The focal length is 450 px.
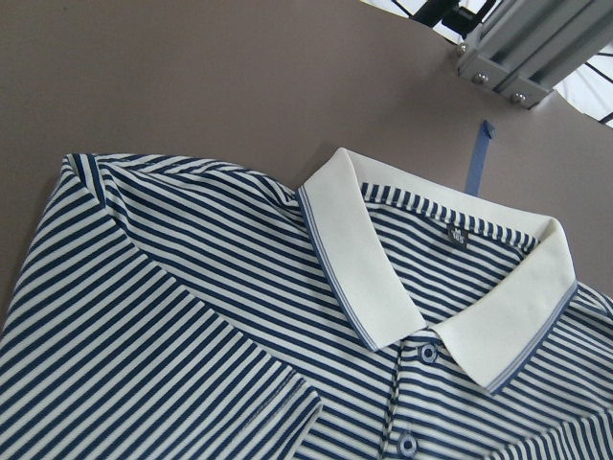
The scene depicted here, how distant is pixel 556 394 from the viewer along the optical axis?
265mm

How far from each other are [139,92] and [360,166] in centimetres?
13.6

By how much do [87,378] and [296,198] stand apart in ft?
0.446

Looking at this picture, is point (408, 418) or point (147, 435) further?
point (408, 418)

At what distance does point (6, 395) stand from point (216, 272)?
10.4cm

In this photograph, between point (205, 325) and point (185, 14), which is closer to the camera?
point (205, 325)

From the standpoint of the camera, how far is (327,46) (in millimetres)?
306

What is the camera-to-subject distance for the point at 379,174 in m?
0.273

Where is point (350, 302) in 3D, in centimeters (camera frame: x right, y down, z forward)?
(2.3, 3.8, 24.2)

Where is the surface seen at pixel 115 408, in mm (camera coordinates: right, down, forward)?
(-85, 78, 197)

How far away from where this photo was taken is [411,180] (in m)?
0.278

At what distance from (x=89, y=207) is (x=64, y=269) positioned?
0.104 feet

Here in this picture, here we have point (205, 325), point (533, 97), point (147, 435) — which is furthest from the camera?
point (533, 97)

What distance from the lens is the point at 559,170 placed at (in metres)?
0.329

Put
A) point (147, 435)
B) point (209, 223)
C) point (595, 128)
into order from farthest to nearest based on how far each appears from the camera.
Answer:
point (595, 128), point (209, 223), point (147, 435)

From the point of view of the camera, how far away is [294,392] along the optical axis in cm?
22.0

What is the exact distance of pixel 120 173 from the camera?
22.9cm

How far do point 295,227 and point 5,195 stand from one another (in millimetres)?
147

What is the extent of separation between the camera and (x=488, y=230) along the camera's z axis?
28.1 centimetres

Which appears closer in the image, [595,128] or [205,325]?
[205,325]

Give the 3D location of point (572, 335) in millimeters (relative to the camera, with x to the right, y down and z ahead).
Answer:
(167, 65, 280)

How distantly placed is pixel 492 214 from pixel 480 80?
0.354 feet

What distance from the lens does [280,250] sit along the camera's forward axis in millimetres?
248
